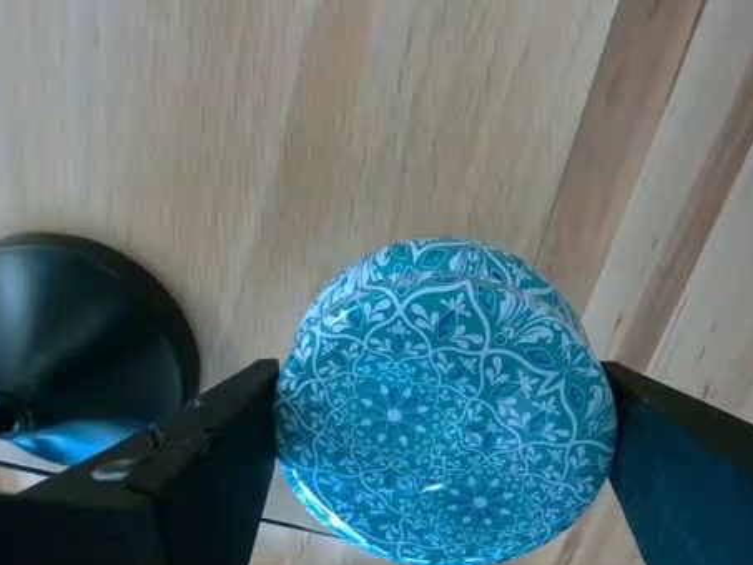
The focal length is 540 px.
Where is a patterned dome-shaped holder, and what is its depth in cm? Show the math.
Position in the image: (446, 404)
Edge pixels: (365, 256), (507, 558)
Span in the image = sqrt((507 - 365)**2 + (558 - 256)**2) = 334 px
Actual span ~ 6.4 cm
Depth = focal length * actual span / span in the image = 540 * 6.4 / 334 = 10.3 cm
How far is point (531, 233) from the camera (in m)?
0.128
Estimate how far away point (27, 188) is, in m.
0.135
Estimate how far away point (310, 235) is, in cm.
13.3
